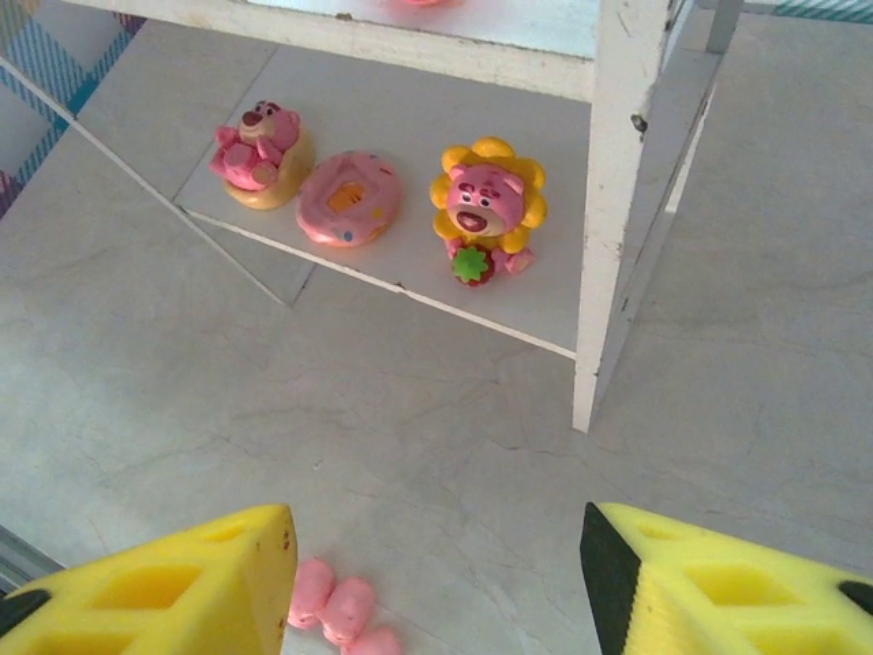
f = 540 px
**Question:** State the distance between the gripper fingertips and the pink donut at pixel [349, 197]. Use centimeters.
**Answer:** 24.7cm

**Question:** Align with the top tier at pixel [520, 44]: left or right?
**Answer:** right

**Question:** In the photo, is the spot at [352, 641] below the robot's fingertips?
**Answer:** yes

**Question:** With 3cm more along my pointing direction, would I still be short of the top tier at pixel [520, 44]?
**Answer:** yes

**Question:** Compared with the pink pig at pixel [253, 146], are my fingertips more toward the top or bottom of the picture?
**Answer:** bottom

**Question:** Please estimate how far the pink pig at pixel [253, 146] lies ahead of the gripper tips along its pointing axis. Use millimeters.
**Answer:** 261mm

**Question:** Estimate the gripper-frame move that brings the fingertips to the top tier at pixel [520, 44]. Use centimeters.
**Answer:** 1.6cm to the right; 7.7cm up; 5.4cm forward

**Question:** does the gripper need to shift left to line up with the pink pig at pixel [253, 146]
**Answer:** yes

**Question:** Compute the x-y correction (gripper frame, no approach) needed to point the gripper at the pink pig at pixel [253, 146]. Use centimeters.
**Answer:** 10.7cm to the left; 3.0cm up

